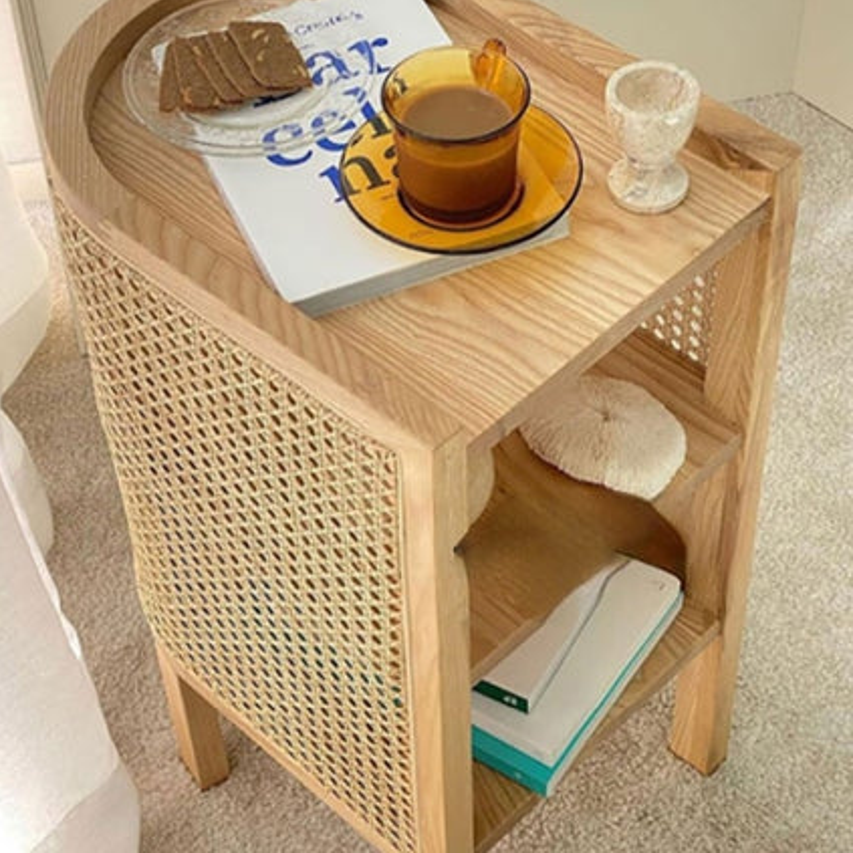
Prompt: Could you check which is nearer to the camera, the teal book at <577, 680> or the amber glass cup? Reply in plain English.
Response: The amber glass cup.

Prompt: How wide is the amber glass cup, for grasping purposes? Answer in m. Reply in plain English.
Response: Looks like 0.07 meters.

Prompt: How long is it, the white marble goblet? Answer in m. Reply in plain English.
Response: Looks like 0.08 meters.

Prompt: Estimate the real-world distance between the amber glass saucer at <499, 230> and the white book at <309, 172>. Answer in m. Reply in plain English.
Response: The distance is about 0.12 meters.

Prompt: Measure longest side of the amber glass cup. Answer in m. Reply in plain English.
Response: About 0.10 meters, I think.

